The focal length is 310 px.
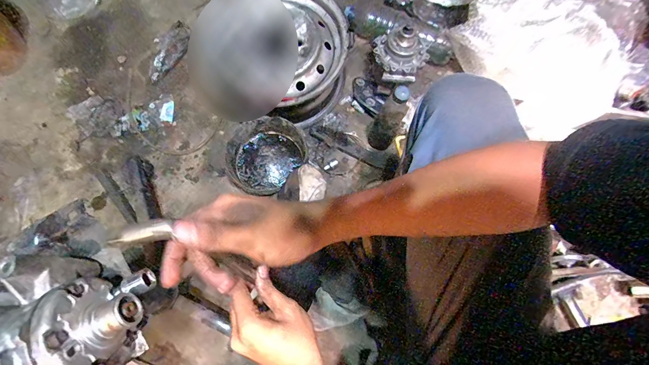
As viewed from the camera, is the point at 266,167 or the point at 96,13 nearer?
the point at 266,167

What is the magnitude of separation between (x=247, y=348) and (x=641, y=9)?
105.4cm

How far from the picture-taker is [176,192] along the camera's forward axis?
795mm

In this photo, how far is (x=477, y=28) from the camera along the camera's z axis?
74.2 cm

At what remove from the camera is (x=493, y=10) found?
28.62 inches

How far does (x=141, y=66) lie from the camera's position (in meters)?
0.856

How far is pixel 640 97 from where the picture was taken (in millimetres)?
735

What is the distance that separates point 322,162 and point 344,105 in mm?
172

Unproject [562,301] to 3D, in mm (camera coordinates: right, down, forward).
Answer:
(544, 271, 710)

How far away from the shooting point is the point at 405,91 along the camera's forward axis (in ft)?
1.973

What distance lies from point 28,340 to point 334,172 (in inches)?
25.01

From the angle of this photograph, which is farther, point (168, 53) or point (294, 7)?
point (168, 53)

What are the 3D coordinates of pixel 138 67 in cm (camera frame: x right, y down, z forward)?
(-51.3, -31.6, 85.5)

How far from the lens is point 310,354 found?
325 millimetres

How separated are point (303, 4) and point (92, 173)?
2.237 feet

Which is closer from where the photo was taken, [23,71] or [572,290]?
[572,290]

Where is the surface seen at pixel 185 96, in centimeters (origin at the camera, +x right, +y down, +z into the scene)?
(-37.1, -23.0, 82.7)

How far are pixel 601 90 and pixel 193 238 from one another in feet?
3.895

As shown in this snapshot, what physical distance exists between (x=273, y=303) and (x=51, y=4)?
1.102m

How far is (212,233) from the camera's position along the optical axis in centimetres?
22.8

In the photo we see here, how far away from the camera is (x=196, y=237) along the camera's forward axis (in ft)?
0.729
